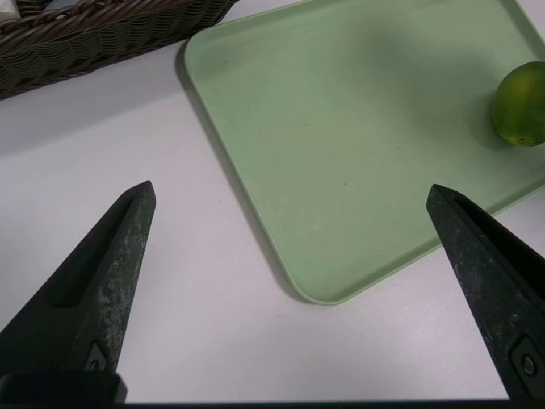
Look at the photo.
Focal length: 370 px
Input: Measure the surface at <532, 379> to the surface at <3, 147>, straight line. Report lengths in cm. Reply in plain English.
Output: Around 35.1 cm.
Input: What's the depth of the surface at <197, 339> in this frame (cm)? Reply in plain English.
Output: I'd say 27.6 cm.
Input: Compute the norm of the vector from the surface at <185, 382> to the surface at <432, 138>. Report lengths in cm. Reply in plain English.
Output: Best guess: 31.0 cm.
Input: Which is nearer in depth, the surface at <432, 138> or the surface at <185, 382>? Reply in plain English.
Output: The surface at <185, 382> is nearer.
